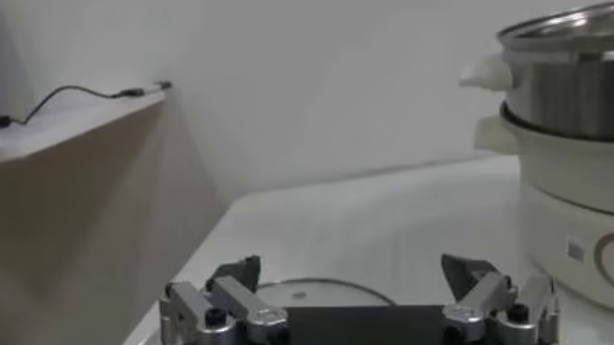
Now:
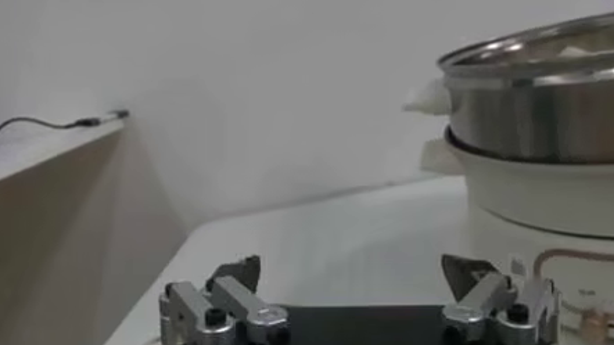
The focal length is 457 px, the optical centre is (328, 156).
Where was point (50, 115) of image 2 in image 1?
[97, 84]
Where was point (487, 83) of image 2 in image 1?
[551, 57]
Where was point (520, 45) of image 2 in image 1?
[585, 20]
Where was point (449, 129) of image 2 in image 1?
[505, 106]
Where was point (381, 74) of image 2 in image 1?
[427, 49]
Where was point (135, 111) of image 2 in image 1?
[177, 83]
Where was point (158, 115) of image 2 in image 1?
[201, 87]
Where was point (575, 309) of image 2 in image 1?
out of view
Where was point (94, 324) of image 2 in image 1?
[135, 290]
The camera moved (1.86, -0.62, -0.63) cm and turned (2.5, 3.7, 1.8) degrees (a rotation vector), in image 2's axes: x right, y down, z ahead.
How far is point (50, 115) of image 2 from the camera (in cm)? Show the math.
Match in image 1: (97, 84)
Lens distortion: small
Without the rotation = (97, 84) rotated by (-2.5, -3.7, -1.8) degrees = (58, 110)
Parallax in x = 58 - 50 = 8 px, too small to triangulate
Estimated depth ≈ 78.0 cm
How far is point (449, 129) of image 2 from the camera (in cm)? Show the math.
Match in image 1: (505, 106)
Lens distortion: small
Without the rotation = (505, 106) rotated by (-2.5, -3.7, -1.8) degrees = (470, 122)
Parallax in x = 470 - 449 = 21 px
Pixels from centre = 470 - 328 = 142 px
Depth = (focal length × move right - pixels from centre × move ahead) / parallax = (457 × 1.86 - 142 × (-0.63)) / 21 = (850.02 - (-89.46)) / 21 = 939.48 / 21 = 44.7 cm
